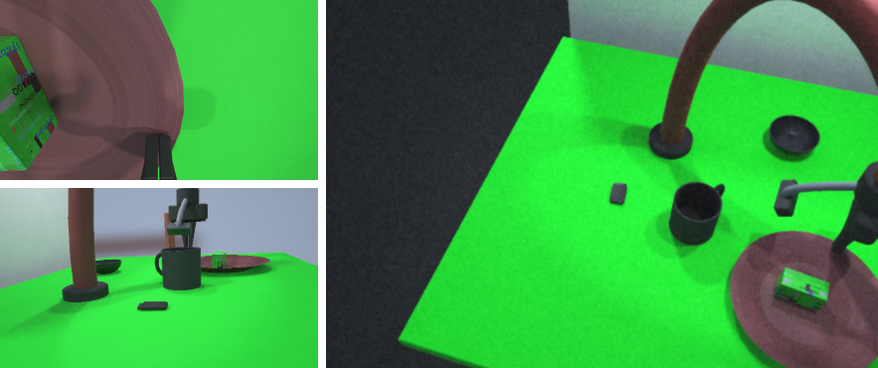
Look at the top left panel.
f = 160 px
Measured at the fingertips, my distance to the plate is 6.3 centimetres.
